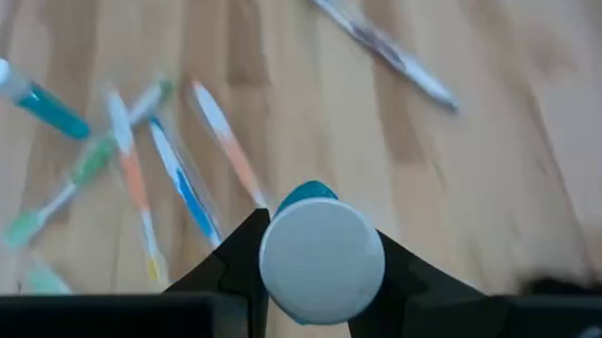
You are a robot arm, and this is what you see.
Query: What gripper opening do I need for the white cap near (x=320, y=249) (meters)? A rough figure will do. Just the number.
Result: 0.02
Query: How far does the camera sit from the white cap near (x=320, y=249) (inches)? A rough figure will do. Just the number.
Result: 3
